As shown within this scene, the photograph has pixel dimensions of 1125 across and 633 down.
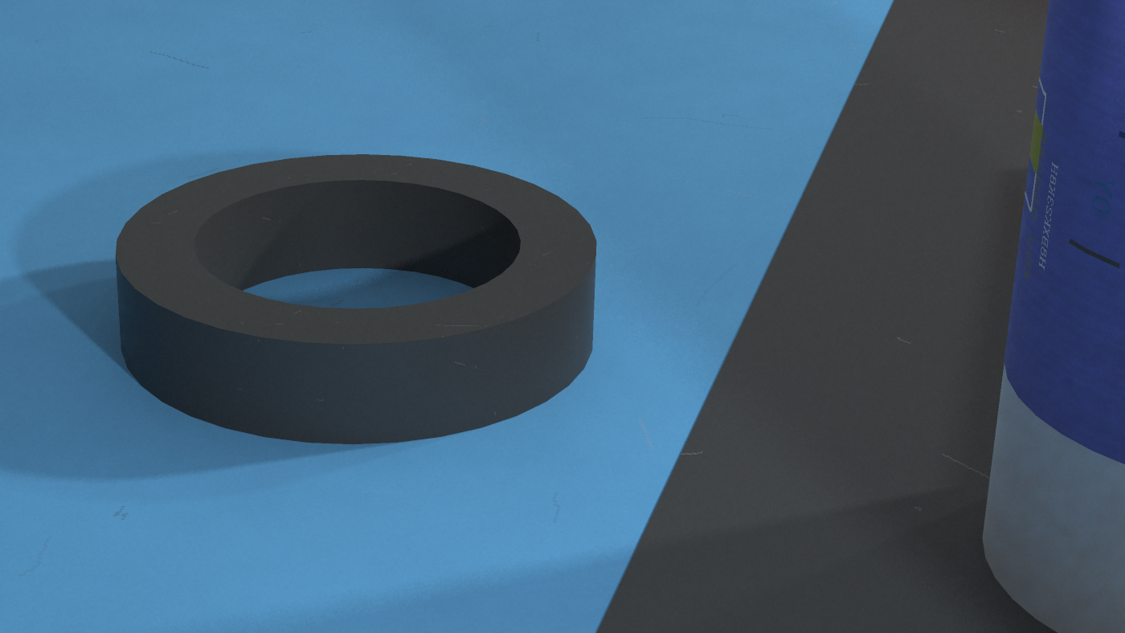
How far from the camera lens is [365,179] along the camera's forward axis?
55.8 cm

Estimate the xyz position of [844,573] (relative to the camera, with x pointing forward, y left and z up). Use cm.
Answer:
(44.0, -5.6, -5.0)

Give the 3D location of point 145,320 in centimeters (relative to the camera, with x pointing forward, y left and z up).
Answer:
(49.5, 9.2, -0.1)

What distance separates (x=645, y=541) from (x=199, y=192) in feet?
0.534

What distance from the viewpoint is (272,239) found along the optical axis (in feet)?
1.821

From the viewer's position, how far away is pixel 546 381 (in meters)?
0.501

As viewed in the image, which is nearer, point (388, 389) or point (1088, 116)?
point (1088, 116)

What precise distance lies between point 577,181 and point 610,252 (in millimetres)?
50

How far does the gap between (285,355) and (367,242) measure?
9.4 cm

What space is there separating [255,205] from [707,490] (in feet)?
0.481

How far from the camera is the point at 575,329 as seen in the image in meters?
0.508

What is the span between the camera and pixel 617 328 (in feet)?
1.770

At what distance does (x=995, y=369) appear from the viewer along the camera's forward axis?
20.64 inches

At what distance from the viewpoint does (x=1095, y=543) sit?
1.345 feet

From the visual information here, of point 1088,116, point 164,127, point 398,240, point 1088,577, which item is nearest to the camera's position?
point 1088,116

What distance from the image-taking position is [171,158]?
63.3 cm

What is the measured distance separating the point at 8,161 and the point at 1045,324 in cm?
33.0

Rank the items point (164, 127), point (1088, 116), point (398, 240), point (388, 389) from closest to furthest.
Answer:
point (1088, 116) < point (388, 389) < point (398, 240) < point (164, 127)

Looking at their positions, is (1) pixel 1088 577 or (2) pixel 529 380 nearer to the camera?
(1) pixel 1088 577

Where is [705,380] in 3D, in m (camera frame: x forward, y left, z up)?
(0.516, -0.033, -0.015)

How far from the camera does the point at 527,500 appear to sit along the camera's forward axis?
1.519 feet

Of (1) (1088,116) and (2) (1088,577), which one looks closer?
(1) (1088,116)

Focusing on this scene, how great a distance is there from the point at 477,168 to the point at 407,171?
18 millimetres
